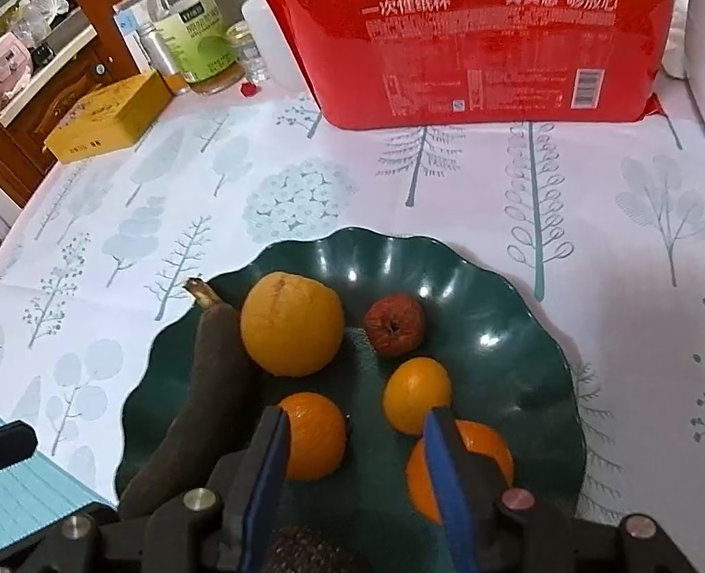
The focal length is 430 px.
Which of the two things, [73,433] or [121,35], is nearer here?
[73,433]

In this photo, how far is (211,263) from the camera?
300 mm

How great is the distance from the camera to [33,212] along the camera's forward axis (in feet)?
1.494

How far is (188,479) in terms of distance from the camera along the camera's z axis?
18.4 cm

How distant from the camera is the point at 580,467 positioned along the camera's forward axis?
14.9 cm

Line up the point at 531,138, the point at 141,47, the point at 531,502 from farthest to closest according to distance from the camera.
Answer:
the point at 141,47 > the point at 531,138 > the point at 531,502

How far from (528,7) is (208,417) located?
0.302m

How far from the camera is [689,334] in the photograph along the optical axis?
0.185 m

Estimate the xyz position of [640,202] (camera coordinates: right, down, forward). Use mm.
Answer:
(196, -60, 238)

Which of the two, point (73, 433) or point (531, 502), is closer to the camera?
point (531, 502)

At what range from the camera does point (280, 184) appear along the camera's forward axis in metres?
0.326

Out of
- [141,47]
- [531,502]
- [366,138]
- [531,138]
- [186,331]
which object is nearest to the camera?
[531,502]

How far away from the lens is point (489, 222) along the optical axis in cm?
25.9

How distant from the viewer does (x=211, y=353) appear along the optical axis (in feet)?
0.712

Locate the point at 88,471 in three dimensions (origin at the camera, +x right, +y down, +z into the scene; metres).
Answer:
(-0.184, 0.126, 0.232)

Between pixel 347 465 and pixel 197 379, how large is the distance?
0.295ft

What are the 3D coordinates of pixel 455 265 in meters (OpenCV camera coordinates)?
(0.054, -0.011, 0.218)

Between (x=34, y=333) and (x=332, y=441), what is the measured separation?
1.089ft

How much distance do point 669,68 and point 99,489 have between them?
1.998 feet

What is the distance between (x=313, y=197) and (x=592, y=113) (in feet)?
0.758

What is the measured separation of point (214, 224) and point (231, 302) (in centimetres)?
10.4

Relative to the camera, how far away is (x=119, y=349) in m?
0.280

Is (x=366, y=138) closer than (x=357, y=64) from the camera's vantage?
No
